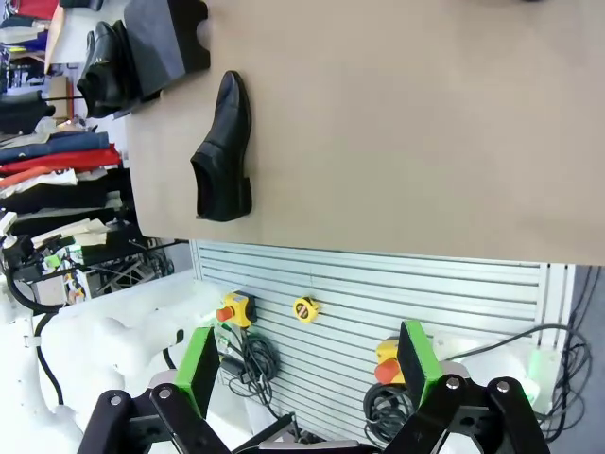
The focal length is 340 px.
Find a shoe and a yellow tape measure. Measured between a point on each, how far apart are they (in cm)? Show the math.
Shoe: pixel (223, 186), depth ~ 57.0 cm
Yellow tape measure: pixel (305, 307), depth ~ 77.5 cm
Offset across the image ~ 28.7 cm
Depth offset = 77.5 - 57.0 = 20.5 cm
Straight-line distance = sqrt(offset across the image**2 + depth offset**2) = sqrt(28.7**2 + 20.5**2) = 35.3 cm
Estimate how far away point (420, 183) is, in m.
0.415
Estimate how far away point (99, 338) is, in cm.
77.4
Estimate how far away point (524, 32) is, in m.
0.280
